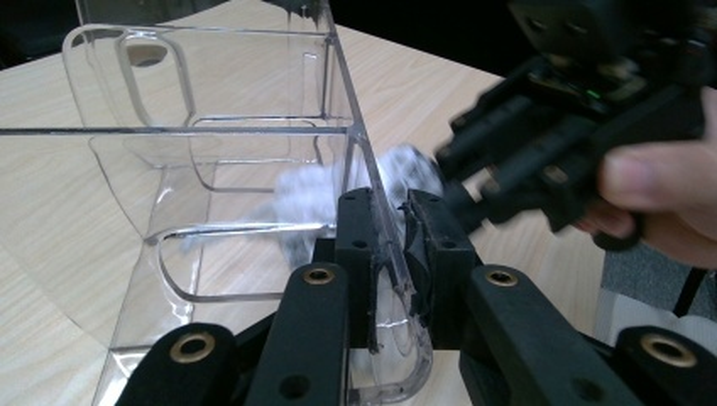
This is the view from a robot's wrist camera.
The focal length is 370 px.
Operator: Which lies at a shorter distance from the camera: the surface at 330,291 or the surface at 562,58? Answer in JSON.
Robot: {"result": "surface at 330,291"}
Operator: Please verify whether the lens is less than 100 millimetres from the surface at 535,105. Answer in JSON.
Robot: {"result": false}
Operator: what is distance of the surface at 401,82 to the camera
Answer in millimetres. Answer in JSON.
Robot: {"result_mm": 443}
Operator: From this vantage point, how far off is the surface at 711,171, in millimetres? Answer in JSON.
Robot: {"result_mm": 125}
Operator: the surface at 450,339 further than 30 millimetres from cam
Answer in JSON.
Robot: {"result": true}
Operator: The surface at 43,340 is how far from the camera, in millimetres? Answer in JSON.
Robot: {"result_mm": 202}
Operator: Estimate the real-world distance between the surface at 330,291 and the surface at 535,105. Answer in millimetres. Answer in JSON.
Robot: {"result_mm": 141}
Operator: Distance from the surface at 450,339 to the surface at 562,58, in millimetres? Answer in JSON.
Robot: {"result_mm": 135}
